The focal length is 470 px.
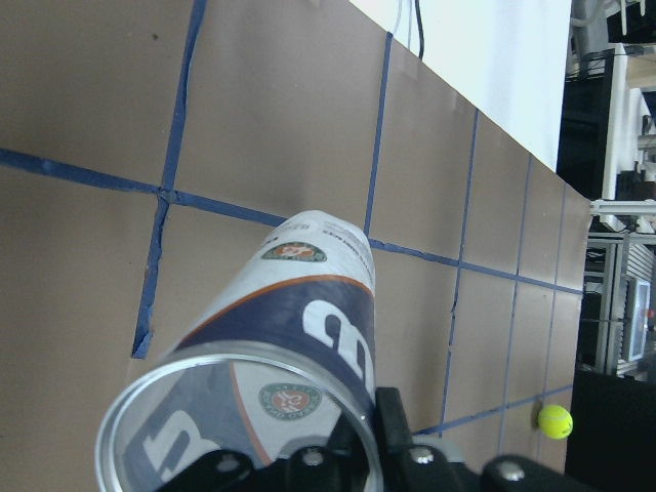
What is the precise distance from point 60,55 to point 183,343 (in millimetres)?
235

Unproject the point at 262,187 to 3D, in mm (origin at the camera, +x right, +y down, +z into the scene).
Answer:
(-61, -51, 414)

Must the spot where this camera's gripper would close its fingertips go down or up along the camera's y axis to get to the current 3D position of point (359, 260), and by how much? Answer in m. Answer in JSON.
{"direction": "up", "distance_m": 0.050}

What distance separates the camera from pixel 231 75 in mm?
381

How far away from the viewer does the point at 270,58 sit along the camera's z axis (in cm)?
40.9

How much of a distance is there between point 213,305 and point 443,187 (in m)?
0.524

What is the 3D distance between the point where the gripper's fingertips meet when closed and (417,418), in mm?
523

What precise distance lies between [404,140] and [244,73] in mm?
241

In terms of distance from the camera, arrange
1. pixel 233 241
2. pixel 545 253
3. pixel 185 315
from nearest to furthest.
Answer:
1. pixel 185 315
2. pixel 233 241
3. pixel 545 253

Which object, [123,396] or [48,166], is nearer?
[123,396]

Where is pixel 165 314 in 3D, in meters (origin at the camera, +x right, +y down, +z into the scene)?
(-0.124, 0.051, 0.353)

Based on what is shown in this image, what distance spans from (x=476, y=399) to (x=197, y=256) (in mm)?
586

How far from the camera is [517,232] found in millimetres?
859

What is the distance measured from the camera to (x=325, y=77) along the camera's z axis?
0.463 meters

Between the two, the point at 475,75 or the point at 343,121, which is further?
the point at 475,75

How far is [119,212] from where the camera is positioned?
32.2 cm

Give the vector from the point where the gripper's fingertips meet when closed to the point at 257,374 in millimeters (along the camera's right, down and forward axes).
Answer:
(-42, -7, 28)

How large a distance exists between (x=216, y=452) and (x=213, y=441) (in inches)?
2.56

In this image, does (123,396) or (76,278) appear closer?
(123,396)

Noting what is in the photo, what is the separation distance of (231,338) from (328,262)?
0.084 m

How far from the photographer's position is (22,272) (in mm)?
282

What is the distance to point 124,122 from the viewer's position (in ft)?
1.052

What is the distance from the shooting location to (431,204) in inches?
24.70

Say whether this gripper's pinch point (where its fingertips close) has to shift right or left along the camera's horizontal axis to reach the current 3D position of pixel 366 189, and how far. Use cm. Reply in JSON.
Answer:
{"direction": "right", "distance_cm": 2.6}

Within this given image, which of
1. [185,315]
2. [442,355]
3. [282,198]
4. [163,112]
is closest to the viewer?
[163,112]

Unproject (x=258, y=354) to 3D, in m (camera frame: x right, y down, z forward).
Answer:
(-0.021, 0.032, 0.138)

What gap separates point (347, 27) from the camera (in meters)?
0.480
